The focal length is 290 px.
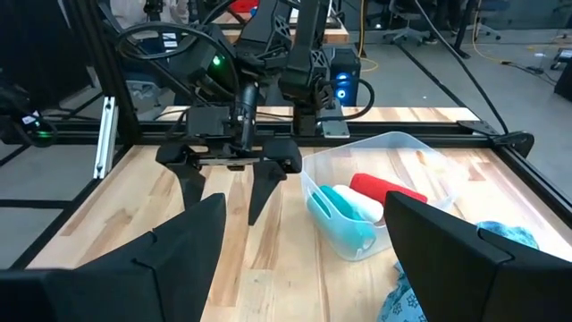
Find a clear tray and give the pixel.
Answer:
(365,243)

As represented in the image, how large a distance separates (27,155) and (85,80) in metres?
1.37

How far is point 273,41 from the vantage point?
0.41 metres

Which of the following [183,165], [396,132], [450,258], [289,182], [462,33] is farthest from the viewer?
[462,33]

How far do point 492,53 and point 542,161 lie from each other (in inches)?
106.40

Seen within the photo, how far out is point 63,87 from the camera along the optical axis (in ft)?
9.49

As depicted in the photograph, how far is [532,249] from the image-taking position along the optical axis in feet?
0.21

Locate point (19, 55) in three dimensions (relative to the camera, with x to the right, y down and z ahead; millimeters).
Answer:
(-2271, -880, 2456)

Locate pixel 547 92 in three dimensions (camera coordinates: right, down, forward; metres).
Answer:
(2.644, -0.667, 2.883)

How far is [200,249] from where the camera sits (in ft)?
0.26

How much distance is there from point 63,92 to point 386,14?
174.73 inches

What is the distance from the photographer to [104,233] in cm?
40.6

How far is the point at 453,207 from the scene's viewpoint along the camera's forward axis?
0.43 meters

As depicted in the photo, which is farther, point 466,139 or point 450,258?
point 466,139

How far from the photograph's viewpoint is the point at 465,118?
65.0 cm

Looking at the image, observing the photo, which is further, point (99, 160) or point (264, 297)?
point (99, 160)

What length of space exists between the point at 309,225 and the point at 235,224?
0.11 meters

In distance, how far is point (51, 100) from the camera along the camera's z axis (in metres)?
2.76
